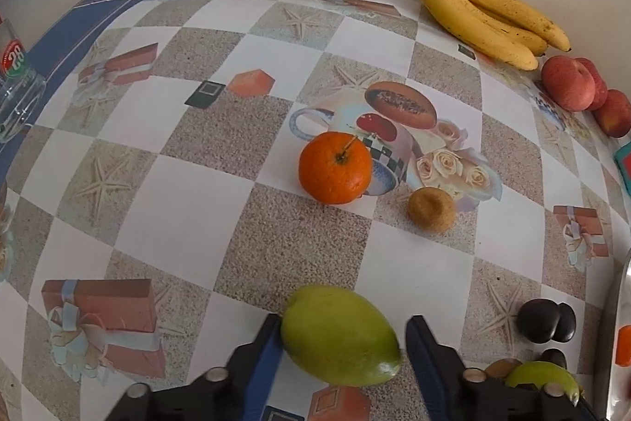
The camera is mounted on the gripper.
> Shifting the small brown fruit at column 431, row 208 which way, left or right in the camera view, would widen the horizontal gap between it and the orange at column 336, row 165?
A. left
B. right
B.
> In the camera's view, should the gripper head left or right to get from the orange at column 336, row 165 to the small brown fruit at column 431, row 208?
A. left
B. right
B.
